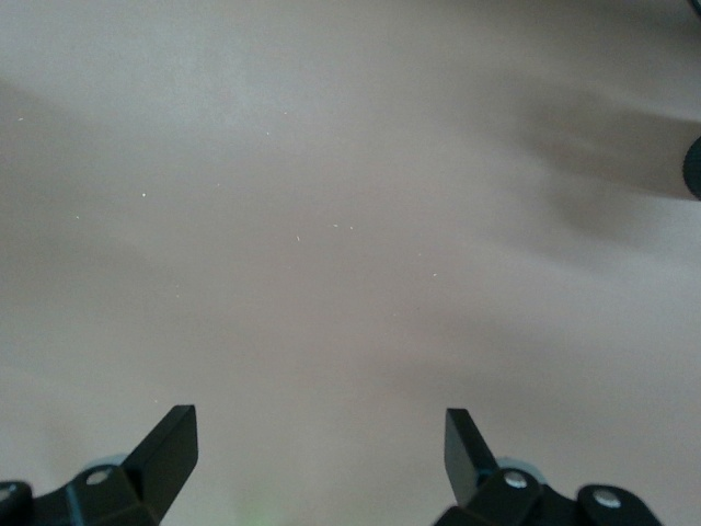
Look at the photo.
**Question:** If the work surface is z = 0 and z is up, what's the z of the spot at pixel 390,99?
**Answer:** ~0.0 centimeters

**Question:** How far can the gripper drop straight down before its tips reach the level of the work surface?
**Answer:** ~42.5 centimeters

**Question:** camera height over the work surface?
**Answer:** ~57.3 centimeters

